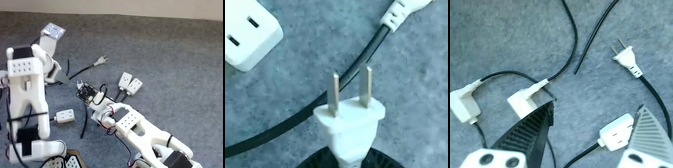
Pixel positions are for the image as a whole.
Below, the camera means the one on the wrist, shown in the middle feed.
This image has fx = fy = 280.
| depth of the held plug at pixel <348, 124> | 10.1 cm. |
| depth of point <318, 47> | 15.2 cm. |
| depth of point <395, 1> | 15.0 cm. |
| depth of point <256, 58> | 14.1 cm. |
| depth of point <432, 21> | 15.5 cm. |
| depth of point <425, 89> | 14.9 cm. |
